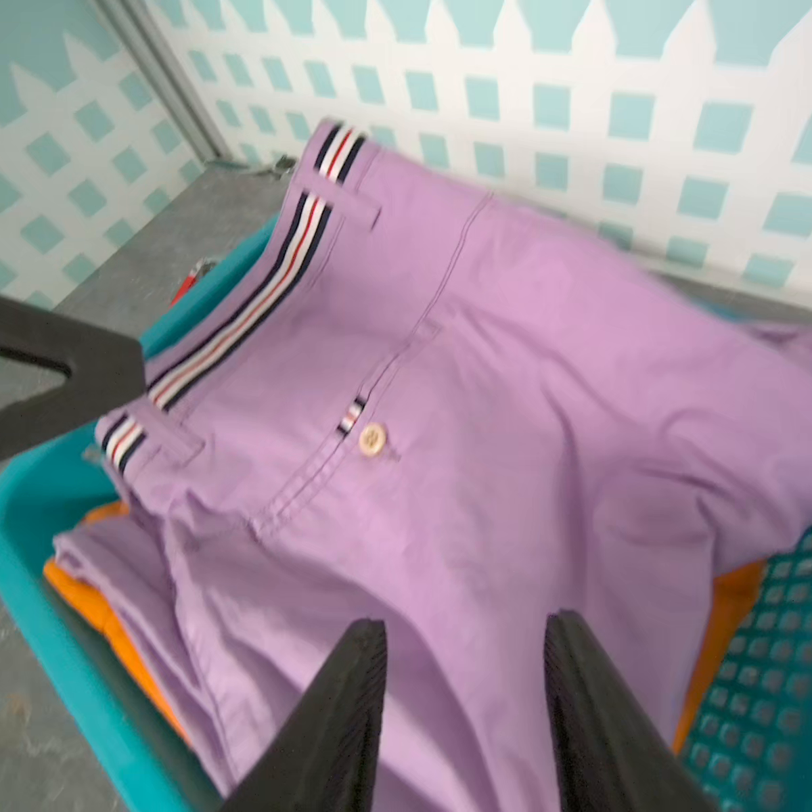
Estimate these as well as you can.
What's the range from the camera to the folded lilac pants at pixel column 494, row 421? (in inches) 8.3 inches
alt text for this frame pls Open gripper above a laundry basket
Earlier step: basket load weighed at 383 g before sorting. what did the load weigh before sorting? It weighed 383 g before sorting.
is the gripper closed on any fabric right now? No, the jaws are open.
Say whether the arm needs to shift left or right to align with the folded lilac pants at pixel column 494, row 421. right
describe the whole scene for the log A teal plastic basket sits on a grey floor with a light purple garment on top and something orange under it. Behind it are panels with a white picket-fence pattern on pale teal. Dark gripper fingers come in from the bottom edge, and another dark piece enters from the left.
